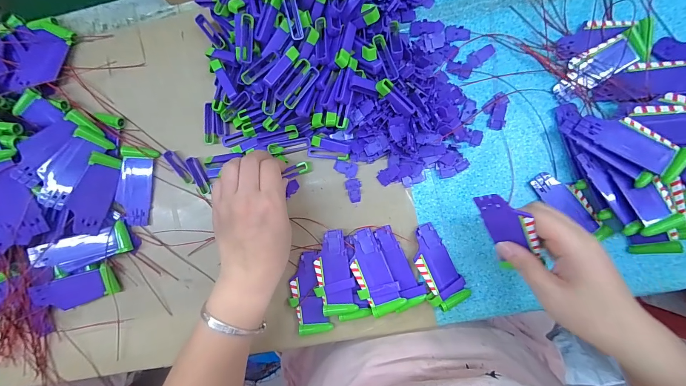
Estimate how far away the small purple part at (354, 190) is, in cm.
33.6
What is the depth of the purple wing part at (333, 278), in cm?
33.1
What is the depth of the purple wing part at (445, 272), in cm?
32.4
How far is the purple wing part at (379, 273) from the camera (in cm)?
32.6
